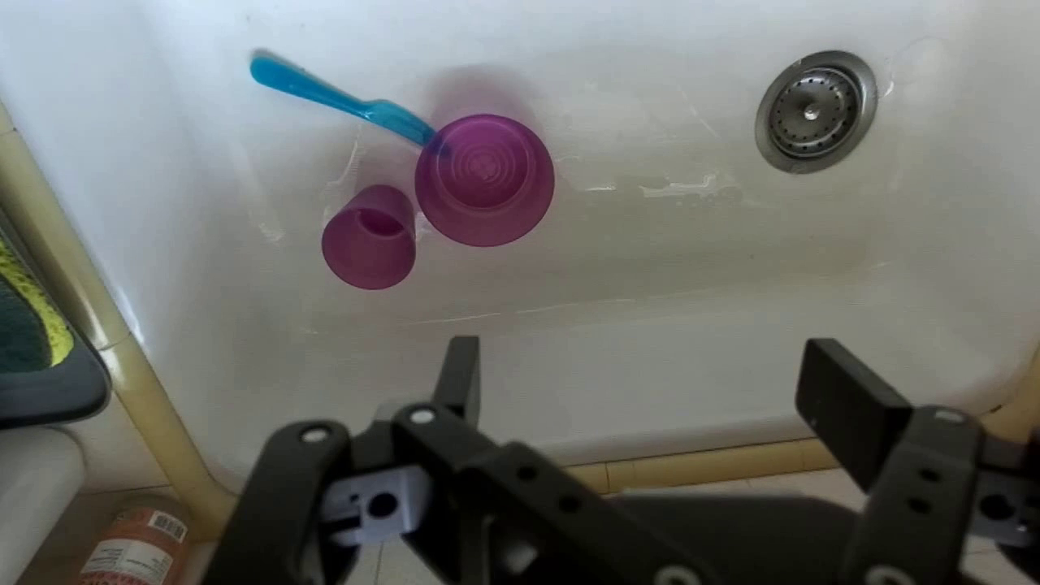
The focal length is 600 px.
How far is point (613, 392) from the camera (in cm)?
57.0
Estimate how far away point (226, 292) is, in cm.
54.0
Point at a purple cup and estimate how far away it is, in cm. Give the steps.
Location: (366, 260)
Opposite edges: (322, 237), (414, 237)
Apparent size = 414 - 322 = 92 px
Physical size ≈ 7.8 cm
Depth = focal length * physical size / apparent size = 600 * 7.8 / 92 = 50.9 cm
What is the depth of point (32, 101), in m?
0.36
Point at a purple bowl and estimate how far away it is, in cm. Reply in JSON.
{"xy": [487, 228], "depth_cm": 54.9}
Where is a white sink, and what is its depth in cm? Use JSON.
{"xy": [650, 374], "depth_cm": 58.1}
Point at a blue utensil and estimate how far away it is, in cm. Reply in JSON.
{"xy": [324, 93], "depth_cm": 50.0}
